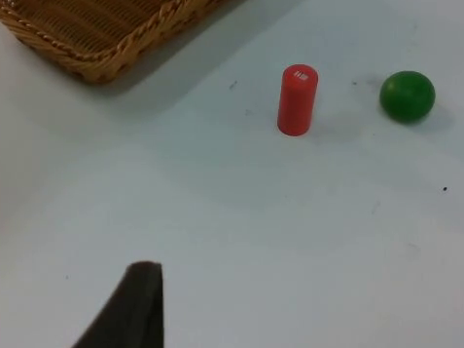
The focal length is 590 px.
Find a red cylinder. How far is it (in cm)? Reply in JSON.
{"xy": [299, 88], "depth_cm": 47.1}
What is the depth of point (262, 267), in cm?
43.4
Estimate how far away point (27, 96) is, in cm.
56.1
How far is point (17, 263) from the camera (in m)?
0.45
